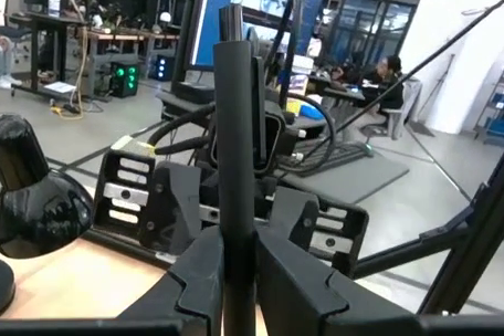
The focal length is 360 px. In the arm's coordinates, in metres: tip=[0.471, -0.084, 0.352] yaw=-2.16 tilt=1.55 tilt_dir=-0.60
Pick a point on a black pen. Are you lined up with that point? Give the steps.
Black pen: pixel (232, 139)
Where the gripper would land, going straight down: (234, 238)
Offset right in the image ≈ -0.008 m
Offset up in the image ≈ -0.001 m
Image right, in the arm's axes = (cos(yaw), sin(yaw)) = (cos(-2.16), sin(-2.16)) = (-0.556, -0.831)
Image up, in the arm's axes = (-sin(yaw), cos(yaw)) = (0.831, -0.556)
Move = offset right × image right + offset up × image up = -0.008 × (-0.556, -0.831) + (-0.001) × (0.831, -0.556) = (0.004, 0.007) m
New position = tip + move = (0.471, -0.084) + (0.004, 0.007) = (0.475, -0.077) m
Distance to move = √(0.004² + 0.007²) = 0.008 m
Lined up (within 0.02 m)? 0.008 < 0.02, so yes
